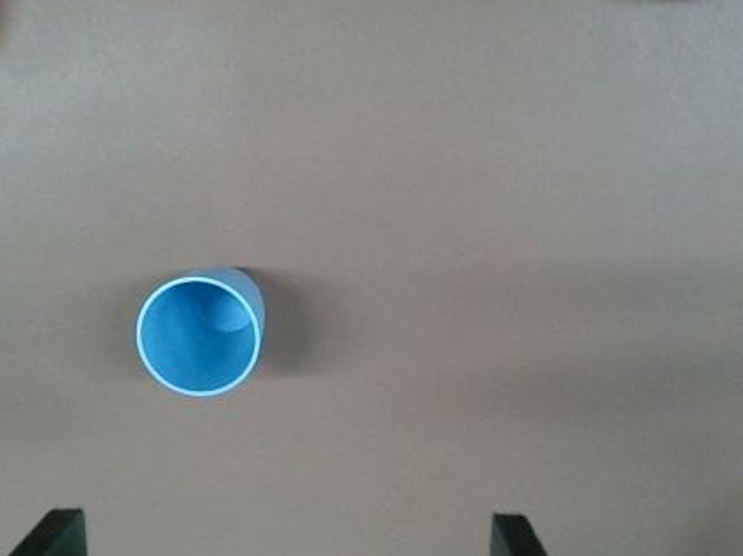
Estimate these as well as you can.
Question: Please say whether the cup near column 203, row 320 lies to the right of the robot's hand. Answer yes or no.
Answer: No

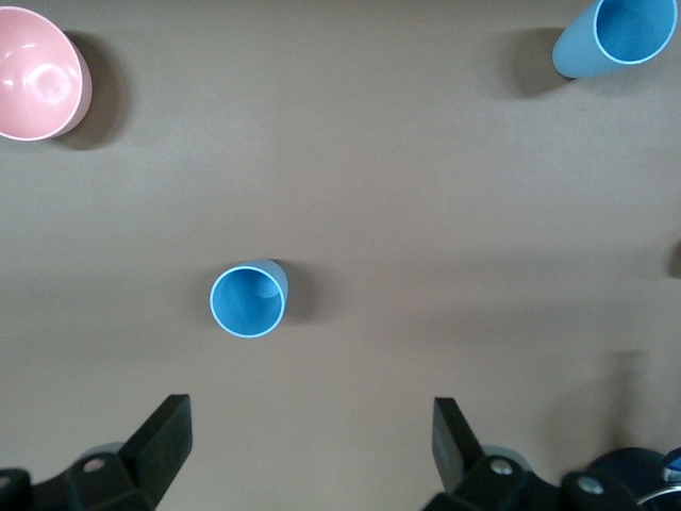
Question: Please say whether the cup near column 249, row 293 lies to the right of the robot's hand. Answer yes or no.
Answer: No

